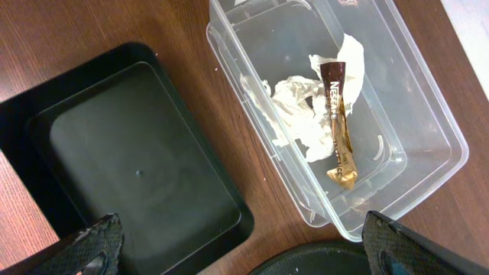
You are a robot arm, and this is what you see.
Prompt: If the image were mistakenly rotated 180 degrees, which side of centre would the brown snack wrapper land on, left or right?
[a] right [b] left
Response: [b]

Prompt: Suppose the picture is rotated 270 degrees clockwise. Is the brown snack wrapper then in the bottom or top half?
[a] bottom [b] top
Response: [b]

